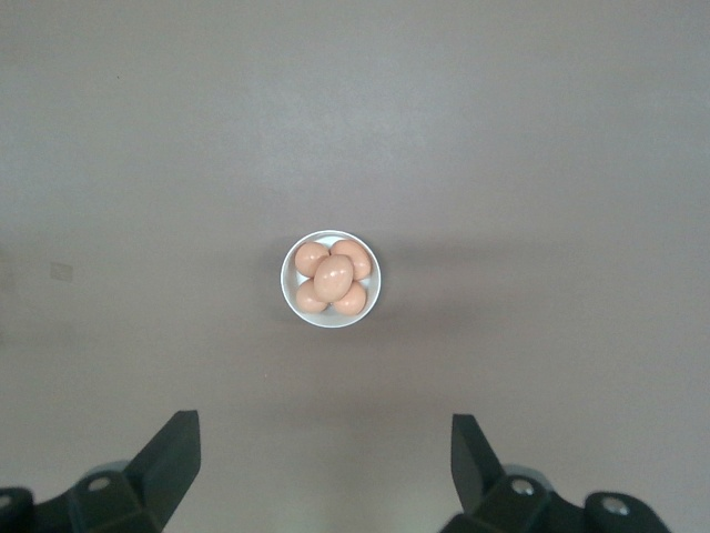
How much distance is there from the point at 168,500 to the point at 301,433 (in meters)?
0.512

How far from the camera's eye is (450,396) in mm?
592

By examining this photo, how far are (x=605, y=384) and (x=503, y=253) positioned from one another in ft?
0.778

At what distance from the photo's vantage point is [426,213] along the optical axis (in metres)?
0.542

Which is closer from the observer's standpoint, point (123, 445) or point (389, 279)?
point (389, 279)

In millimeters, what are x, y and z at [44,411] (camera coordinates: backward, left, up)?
(-608, 448, -205)

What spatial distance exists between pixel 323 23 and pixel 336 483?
0.613 m

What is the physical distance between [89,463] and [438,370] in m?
0.527

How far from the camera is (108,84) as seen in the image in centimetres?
51.7

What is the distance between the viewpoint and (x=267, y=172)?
0.535 m

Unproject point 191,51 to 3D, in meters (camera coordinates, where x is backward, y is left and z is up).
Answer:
(-0.508, 0.199, 0.258)

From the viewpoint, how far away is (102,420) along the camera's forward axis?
610mm

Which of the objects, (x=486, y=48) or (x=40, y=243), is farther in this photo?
(x=40, y=243)

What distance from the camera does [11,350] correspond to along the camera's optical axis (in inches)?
23.23

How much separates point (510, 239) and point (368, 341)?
0.747 ft

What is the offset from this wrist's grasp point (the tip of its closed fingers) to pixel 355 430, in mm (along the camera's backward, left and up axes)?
(-442, -8, -169)

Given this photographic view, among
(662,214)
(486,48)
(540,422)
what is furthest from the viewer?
(540,422)

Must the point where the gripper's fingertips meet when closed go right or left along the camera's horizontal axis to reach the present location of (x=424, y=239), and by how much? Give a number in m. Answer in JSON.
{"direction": "right", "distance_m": 0.096}

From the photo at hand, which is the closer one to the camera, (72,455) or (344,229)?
(344,229)

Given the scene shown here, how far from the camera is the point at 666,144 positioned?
1.703 ft

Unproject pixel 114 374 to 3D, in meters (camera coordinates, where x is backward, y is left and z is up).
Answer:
(-0.595, 0.339, -0.149)

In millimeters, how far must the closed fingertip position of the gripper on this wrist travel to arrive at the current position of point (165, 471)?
61

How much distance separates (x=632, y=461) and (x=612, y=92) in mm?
502

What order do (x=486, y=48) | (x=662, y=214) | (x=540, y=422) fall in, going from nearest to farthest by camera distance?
(x=486, y=48) < (x=662, y=214) < (x=540, y=422)

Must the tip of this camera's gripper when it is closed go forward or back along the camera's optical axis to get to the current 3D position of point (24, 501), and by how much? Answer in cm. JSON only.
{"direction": "back", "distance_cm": 5.9}

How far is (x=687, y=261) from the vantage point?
54.8 centimetres

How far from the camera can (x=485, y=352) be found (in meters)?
0.578
